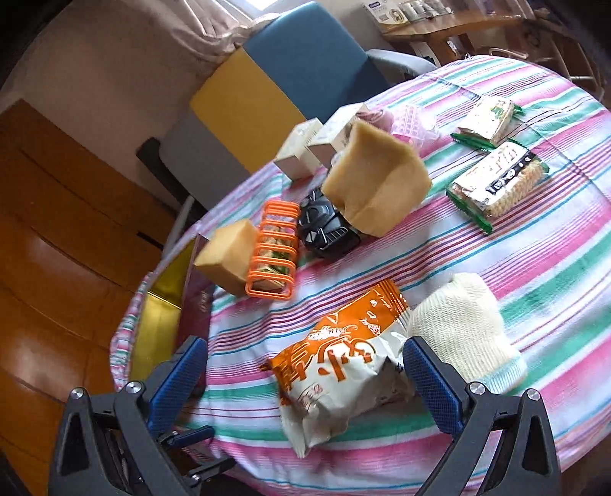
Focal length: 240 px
Q: The surface at x=186, y=207: more than 21 in from the lens or not?
A: yep
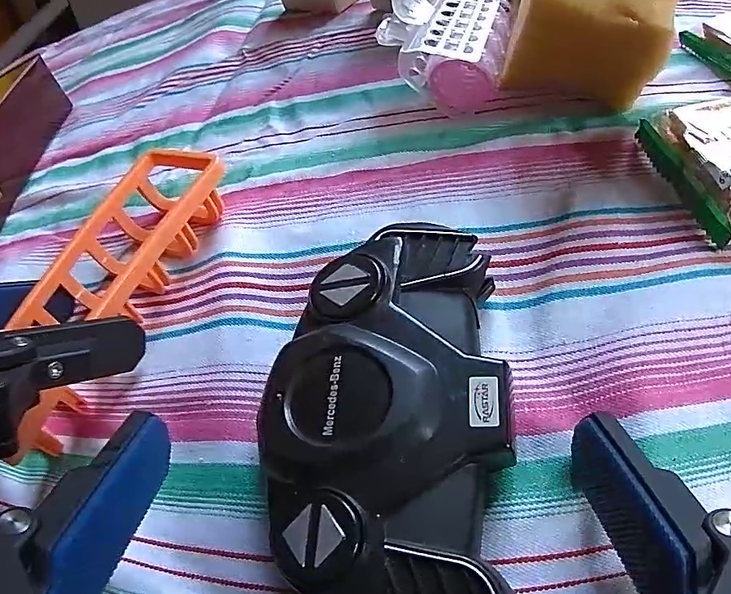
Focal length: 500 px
Q: The surface at x=630, y=490: more than 5.3 in from the lens or not?
A: nope
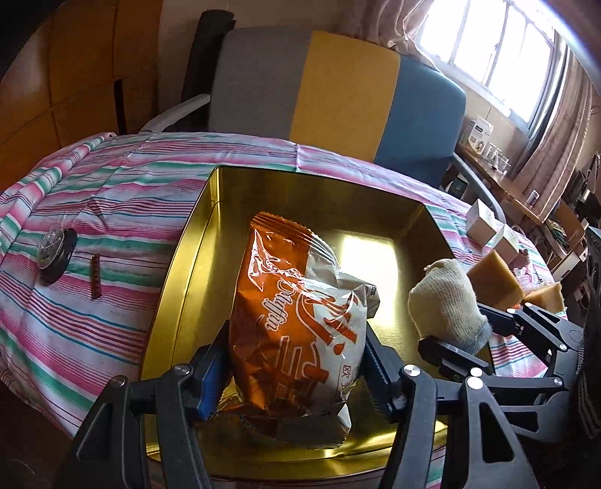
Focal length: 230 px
Q: The surface at x=361, y=342: more than 2 in from the lens or not?
A: yep
